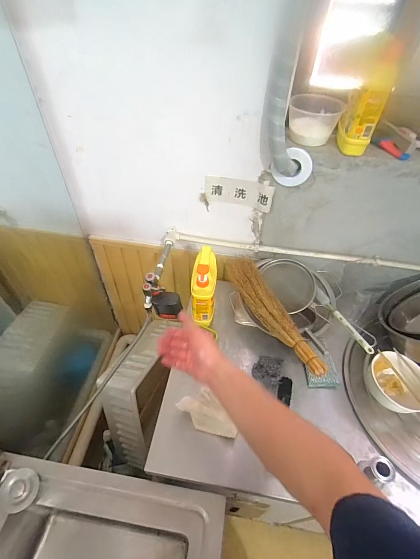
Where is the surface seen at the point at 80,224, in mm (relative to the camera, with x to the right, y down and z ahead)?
(-442, -186, 1018)

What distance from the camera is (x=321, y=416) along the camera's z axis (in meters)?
0.761

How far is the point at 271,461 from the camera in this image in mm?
422

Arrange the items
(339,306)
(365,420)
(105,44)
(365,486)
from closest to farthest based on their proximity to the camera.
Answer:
(365,486)
(105,44)
(365,420)
(339,306)

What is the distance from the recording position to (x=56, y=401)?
51.52 inches

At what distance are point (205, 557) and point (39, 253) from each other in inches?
43.58

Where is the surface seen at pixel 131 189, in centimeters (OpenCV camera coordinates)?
(-24.5, -28.4, 93.7)

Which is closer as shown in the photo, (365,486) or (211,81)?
(365,486)

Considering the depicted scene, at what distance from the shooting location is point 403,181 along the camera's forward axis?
0.749 m

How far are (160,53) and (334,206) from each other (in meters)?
0.587

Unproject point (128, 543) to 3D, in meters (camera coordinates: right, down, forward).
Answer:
(-0.225, 0.729, 0.825)

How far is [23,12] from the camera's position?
0.621 metres

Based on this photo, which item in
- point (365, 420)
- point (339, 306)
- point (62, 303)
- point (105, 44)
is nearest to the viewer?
point (105, 44)

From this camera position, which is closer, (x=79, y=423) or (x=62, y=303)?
(x=79, y=423)

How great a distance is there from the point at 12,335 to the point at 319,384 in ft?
3.767

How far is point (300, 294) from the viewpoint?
0.937 m

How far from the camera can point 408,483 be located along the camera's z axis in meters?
0.658

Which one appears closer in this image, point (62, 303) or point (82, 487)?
point (82, 487)

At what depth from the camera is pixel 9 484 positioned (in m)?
0.689

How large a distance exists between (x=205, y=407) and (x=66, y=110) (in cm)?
82.6

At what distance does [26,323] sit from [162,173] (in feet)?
2.945

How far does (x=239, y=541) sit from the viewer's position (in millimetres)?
1229

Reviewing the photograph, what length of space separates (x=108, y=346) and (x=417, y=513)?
4.114 feet
